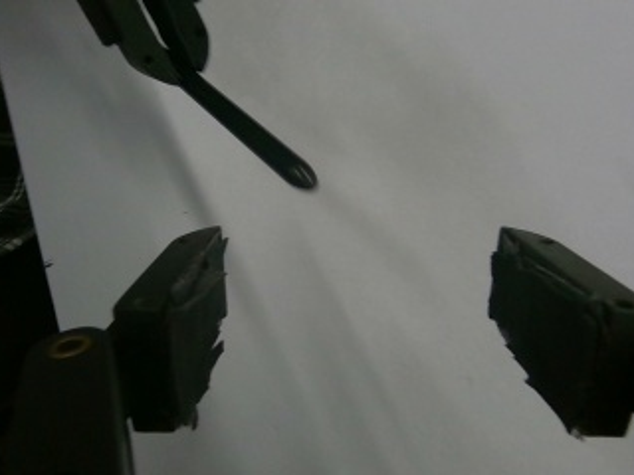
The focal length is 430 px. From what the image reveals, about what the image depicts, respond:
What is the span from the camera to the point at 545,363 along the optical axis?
0.263 feet

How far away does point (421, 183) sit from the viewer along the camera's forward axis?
203 millimetres

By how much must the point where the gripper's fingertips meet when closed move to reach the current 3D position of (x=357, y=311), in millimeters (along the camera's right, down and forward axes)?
(8, 25, 68)

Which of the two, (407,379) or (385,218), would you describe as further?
(385,218)

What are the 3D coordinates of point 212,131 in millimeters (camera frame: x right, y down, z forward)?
(-50, -52, 209)

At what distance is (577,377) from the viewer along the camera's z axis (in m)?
0.071

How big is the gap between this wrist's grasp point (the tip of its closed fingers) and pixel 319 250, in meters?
0.078

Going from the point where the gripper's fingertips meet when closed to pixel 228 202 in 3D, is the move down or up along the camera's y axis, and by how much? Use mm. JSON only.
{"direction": "up", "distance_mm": 22}

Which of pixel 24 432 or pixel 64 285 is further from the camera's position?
pixel 64 285

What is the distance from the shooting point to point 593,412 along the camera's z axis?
0.071 meters

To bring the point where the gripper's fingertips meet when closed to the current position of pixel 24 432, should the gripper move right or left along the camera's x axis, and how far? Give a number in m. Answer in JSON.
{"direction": "left", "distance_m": 0.045}

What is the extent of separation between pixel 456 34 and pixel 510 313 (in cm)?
19.7

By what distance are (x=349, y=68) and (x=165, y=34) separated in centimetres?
11.1

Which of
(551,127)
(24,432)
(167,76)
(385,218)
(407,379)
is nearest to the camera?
(24,432)

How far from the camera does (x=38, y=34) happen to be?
227 millimetres

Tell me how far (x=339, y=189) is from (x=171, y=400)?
14.3cm

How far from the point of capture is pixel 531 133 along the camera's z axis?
0.215m

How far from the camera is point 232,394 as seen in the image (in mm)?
167

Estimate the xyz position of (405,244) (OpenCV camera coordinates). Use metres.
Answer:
(0.039, 0.003, 0.192)

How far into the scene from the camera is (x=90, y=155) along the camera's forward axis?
20.3 cm

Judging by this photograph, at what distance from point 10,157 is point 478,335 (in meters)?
0.322

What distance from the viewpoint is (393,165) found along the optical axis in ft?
0.675

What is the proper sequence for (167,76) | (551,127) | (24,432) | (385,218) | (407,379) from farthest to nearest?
(551,127)
(385,218)
(407,379)
(167,76)
(24,432)

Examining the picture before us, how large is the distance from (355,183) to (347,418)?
4.02 inches

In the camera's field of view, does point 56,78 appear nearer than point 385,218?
No

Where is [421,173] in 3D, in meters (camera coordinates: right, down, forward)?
(0.050, -0.031, 0.205)

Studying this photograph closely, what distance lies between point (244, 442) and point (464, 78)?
0.203m
